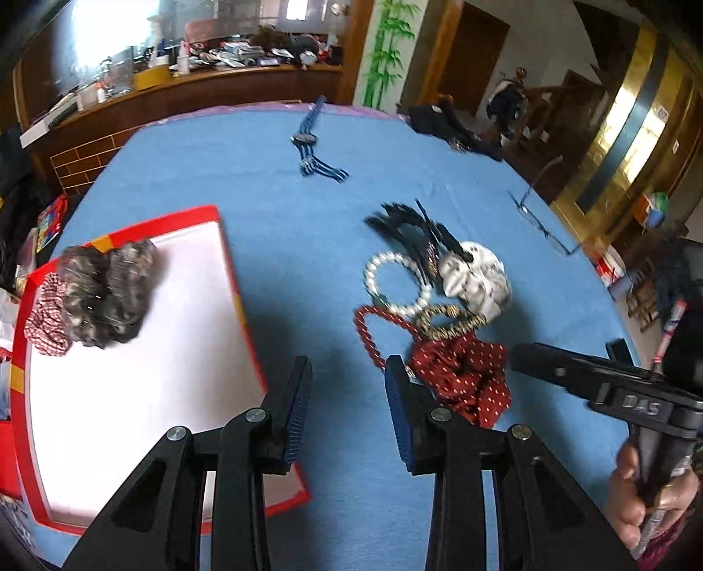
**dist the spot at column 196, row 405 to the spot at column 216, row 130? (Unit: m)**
about 0.474 m

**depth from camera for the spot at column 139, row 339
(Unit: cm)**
about 16.8 cm

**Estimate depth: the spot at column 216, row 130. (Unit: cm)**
about 39.4 cm

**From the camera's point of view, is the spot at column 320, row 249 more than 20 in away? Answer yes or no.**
no

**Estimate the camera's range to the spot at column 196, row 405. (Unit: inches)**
about 6.2 in

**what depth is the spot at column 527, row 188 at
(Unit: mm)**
about 489 mm

